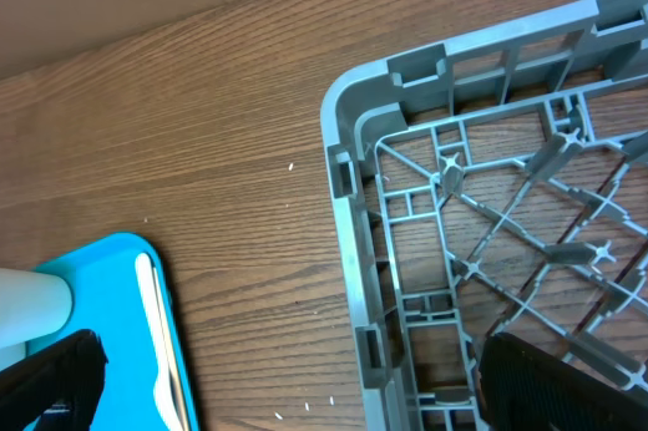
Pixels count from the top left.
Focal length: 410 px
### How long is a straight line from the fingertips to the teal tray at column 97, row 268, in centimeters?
approximately 35.6 centimeters

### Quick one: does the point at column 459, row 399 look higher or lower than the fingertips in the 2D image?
lower

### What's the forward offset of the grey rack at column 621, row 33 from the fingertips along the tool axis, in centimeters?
approximately 13.8 centimeters

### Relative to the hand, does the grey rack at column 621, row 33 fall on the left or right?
right

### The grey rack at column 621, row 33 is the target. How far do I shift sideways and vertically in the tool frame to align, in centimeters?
15.7 centimeters to the right, 6.6 centimeters up

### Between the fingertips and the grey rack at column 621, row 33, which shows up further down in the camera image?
the fingertips

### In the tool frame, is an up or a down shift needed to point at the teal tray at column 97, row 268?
down

